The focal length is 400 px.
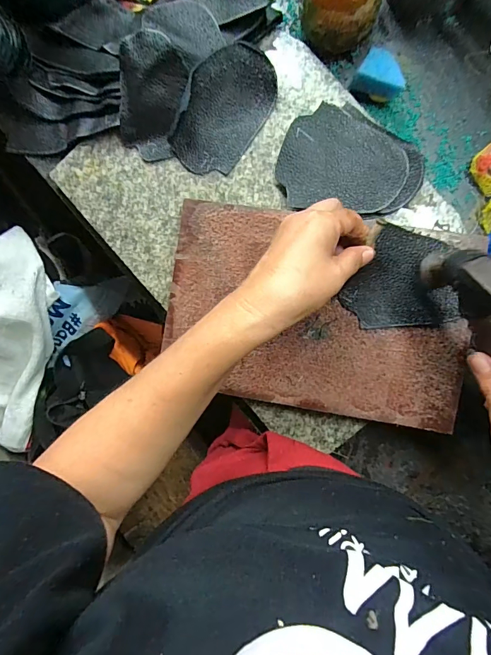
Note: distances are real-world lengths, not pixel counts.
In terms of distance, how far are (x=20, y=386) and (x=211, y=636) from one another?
60.5cm

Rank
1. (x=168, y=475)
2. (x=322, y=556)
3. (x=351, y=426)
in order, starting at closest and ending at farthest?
(x=322, y=556), (x=351, y=426), (x=168, y=475)

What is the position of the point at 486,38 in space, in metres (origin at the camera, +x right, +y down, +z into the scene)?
(0.229, -0.275, 0.376)

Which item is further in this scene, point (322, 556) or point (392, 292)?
point (392, 292)

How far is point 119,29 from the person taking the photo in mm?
411

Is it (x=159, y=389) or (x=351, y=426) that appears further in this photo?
(x=351, y=426)

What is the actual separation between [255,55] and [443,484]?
0.452 metres

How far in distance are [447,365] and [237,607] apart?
27.6 cm

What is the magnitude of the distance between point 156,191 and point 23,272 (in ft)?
0.903

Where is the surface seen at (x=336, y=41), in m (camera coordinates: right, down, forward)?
(0.084, -0.264, 0.365)

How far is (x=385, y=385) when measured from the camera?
364 millimetres

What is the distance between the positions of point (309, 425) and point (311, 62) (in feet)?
1.156

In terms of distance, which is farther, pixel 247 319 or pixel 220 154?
pixel 220 154

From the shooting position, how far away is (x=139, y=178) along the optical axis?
403 mm

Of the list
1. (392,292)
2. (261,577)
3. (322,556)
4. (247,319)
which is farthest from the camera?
(392,292)

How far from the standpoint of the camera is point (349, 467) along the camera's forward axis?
40.4 centimetres

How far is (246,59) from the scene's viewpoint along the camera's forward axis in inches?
14.29

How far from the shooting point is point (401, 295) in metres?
0.355

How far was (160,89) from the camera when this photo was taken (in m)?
0.366

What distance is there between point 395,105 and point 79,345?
504 mm

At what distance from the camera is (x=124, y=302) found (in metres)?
0.657

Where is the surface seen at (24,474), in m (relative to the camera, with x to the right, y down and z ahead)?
(-0.143, 0.095, 0.256)

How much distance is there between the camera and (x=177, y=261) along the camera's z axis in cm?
38.0
